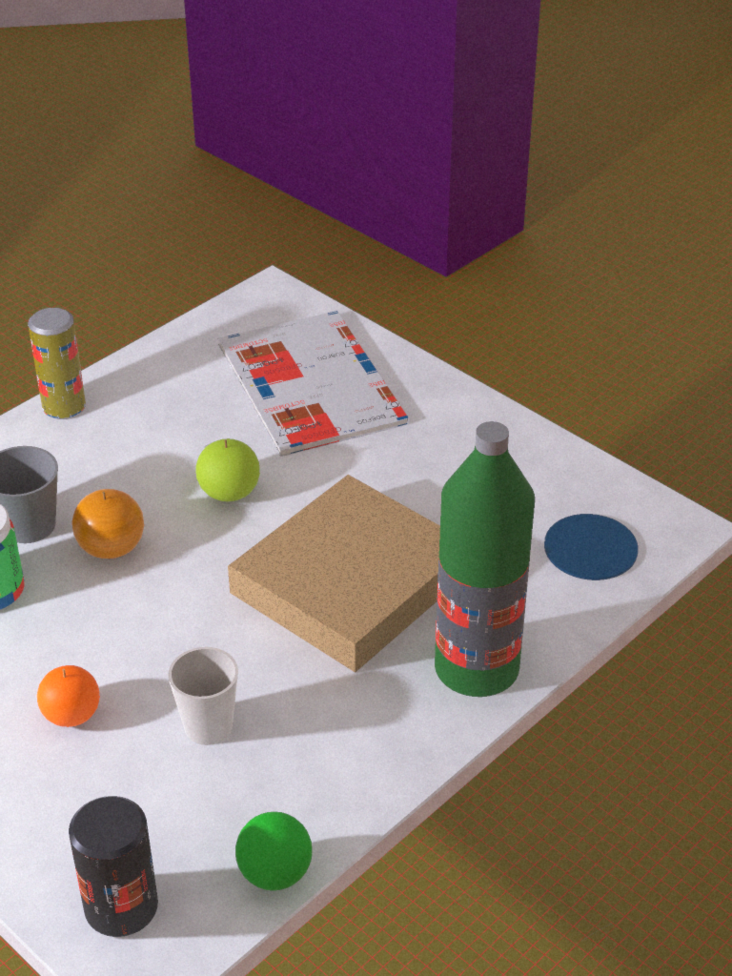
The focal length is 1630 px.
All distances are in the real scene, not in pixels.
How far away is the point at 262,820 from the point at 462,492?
347 millimetres

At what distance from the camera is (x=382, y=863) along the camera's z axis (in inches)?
89.93

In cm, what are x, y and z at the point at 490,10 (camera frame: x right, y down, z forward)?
(23.4, -89.9, 306.4)

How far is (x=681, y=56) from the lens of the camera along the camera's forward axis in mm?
4129

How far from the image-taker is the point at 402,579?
1.716 metres

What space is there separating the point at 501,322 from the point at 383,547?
1579mm

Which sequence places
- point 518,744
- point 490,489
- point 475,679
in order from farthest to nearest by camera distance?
point 518,744
point 475,679
point 490,489

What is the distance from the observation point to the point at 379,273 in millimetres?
3394

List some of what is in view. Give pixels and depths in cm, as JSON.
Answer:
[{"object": "book", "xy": [312, 383], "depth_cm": 202.3}, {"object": "cup", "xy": [204, 681], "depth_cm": 161.3}]

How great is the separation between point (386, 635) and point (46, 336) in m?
0.554

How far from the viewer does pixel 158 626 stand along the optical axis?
1723 mm

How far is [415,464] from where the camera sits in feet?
6.305

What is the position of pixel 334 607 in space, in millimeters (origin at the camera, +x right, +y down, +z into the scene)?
(-33, 124, 1685)

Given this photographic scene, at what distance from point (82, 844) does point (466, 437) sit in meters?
0.783

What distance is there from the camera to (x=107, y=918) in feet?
4.646

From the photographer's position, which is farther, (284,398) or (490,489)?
(284,398)

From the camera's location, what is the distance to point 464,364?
3.156 m

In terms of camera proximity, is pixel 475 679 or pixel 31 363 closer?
pixel 475 679
